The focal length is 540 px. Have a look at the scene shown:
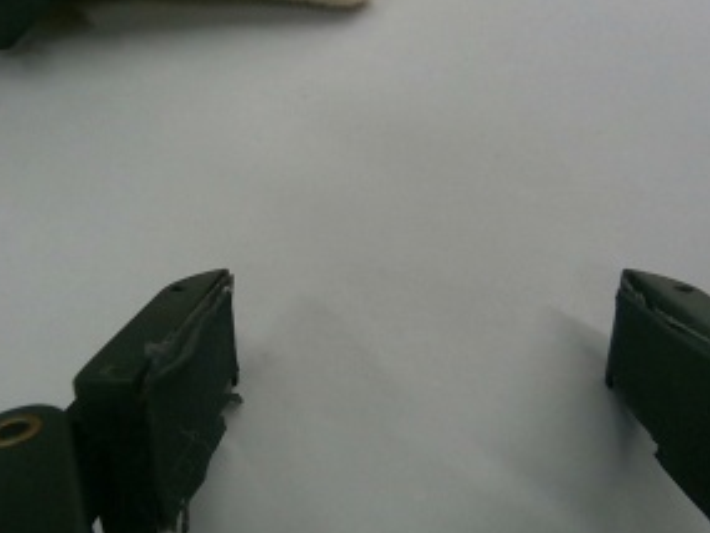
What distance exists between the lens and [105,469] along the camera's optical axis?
0.06m

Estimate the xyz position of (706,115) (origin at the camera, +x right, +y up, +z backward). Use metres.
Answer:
(0.094, 0.040, -0.141)

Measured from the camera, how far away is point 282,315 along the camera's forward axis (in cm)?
10.9

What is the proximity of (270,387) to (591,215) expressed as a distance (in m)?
0.09

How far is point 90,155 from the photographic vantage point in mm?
131

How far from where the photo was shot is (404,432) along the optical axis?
0.352 ft

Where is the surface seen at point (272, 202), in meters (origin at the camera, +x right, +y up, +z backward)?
(-0.020, 0.015, -0.131)

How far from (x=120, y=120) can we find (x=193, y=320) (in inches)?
3.34

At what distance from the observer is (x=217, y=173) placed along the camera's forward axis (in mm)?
125

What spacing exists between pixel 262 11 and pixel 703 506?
16.1cm

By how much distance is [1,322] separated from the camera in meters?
0.11

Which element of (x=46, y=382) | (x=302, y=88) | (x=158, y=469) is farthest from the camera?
(x=302, y=88)

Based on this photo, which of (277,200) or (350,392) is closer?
(350,392)

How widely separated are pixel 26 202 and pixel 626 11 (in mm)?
175

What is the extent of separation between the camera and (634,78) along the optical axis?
5.81 inches

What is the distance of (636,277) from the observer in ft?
0.29

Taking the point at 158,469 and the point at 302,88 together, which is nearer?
the point at 158,469

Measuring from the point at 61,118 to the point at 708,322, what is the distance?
0.15m

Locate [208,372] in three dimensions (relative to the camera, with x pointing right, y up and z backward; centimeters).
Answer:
(-2.2, -1.6, -8.2)

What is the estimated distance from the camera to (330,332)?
117 millimetres

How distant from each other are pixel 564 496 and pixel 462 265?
0.171ft

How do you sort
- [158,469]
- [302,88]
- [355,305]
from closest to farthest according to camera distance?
[158,469] < [355,305] < [302,88]
